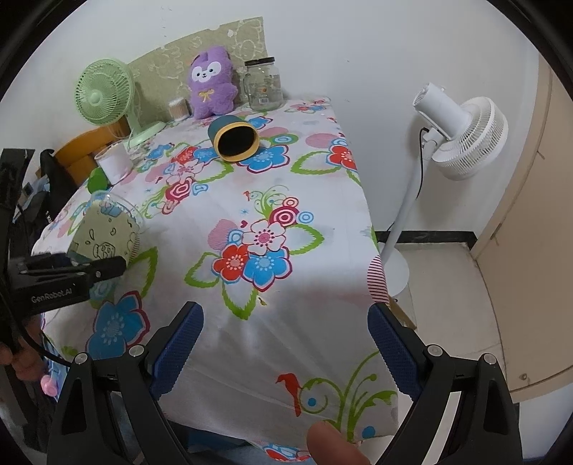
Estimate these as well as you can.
Compared with the cup @ <107, 229>, the surface at <466, 180> is farther from the lens by 55.6 cm.
The estimated depth of the surface at <297, 370> from the camera is 12.8 cm.
The surface at <241, 68> has a depth from the camera of 48.9 cm.
The z-distance from the camera to the surface at <221, 295> is 17.0 cm.
The estimated depth of the surface at <211, 127> from the camera is 31.7 cm.
From where the picture was taken, the surface at <290, 395> is about 11.7 cm away.
